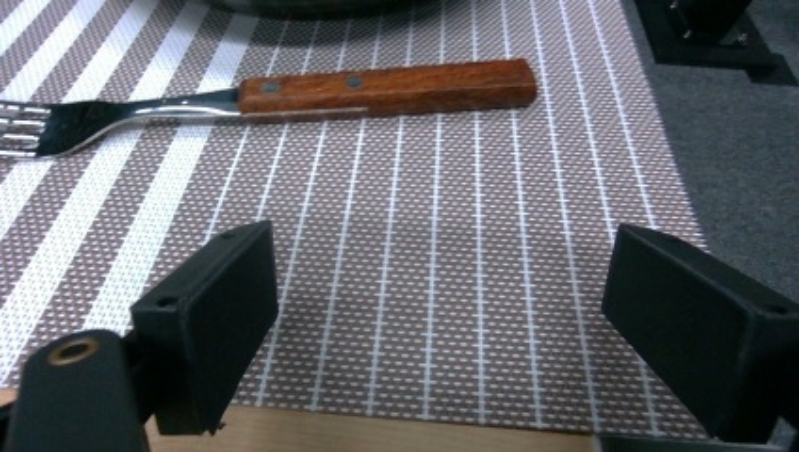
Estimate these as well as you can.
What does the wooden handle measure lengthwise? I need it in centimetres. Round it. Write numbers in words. Ten centimetres
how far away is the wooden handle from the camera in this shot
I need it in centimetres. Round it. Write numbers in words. Fourteen centimetres
